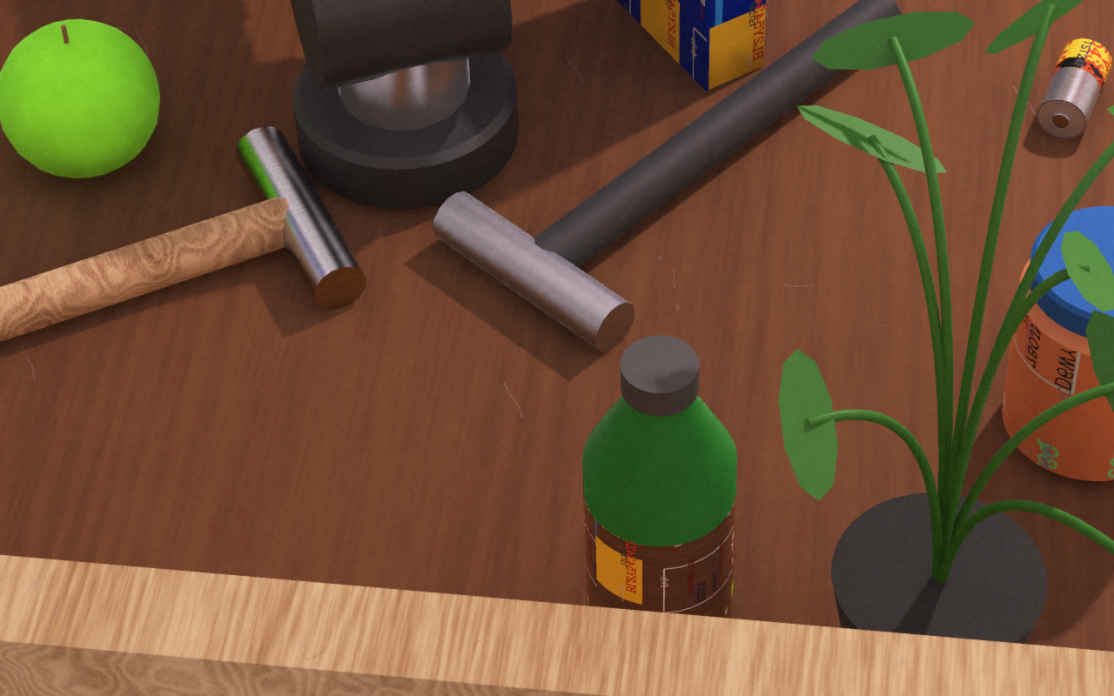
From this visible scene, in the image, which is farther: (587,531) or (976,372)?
(976,372)

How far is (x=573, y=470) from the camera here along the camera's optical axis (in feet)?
4.006

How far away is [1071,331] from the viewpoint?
45.03 inches

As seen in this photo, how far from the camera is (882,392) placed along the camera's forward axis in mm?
1248

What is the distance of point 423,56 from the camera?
128.7 cm

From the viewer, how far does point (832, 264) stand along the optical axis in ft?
4.286

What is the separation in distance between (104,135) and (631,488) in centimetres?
40.7

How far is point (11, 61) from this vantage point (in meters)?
1.327

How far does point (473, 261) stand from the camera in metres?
1.301

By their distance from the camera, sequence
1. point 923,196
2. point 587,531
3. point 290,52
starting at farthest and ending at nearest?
point 290,52 → point 923,196 → point 587,531

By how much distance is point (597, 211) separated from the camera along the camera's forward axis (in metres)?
1.299

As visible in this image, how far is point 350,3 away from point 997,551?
0.405 m

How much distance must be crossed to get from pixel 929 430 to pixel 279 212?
33.0cm

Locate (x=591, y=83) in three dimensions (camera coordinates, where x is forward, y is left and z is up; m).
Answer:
(1.401, -0.018, 0.137)

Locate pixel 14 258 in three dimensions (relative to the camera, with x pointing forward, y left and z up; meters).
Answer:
(1.324, 0.267, 0.044)

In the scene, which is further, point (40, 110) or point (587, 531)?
point (40, 110)

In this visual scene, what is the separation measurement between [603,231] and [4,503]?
1.020 feet
